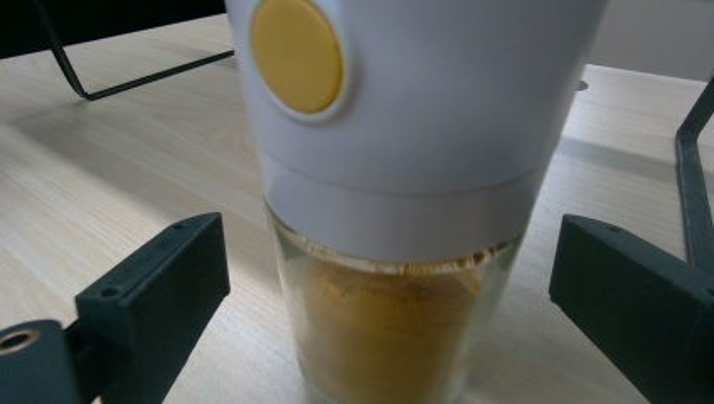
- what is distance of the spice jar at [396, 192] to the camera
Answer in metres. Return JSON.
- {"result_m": 0.078}
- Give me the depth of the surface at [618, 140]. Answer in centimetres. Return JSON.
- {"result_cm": 32.5}
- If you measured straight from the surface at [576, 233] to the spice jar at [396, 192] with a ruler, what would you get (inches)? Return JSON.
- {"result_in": 1.9}
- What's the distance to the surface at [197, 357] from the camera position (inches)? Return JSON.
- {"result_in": 6.5}
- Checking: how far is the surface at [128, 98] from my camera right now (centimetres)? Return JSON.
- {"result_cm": 39.6}
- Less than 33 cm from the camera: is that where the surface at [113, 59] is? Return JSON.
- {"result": false}
